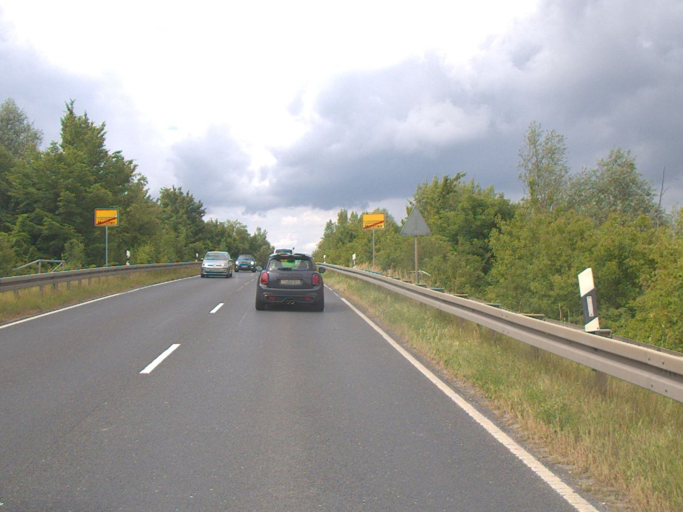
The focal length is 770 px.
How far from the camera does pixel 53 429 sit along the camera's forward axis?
640cm

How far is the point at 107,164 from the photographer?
41066 mm

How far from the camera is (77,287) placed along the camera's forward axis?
2424 cm

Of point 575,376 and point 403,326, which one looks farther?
point 403,326

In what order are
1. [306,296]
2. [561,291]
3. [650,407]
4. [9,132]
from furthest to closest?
[9,132], [306,296], [561,291], [650,407]

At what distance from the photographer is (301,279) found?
1895 cm

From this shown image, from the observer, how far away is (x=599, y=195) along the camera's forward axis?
3147 cm

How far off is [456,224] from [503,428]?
28960 mm

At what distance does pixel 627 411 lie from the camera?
6.74 m

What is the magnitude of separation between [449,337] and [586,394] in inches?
194

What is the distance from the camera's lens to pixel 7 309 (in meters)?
16.3

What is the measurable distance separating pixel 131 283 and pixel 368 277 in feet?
30.8

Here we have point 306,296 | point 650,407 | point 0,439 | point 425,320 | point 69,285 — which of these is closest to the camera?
point 0,439

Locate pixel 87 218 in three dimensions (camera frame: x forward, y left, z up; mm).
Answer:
(37846, 12608, 1777)

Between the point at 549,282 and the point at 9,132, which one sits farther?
the point at 9,132

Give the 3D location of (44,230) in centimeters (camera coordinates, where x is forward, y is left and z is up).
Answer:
(3641, 1423, 115)

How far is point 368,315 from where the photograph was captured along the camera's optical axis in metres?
18.2

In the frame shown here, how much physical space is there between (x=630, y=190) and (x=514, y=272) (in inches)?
751

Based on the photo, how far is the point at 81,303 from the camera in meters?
20.1

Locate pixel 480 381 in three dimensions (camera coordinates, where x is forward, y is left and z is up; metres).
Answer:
(8.92, -1.58, -1.36)

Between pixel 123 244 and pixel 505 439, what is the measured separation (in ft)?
134

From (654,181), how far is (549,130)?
594 cm

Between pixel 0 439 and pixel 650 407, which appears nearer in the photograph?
pixel 0 439
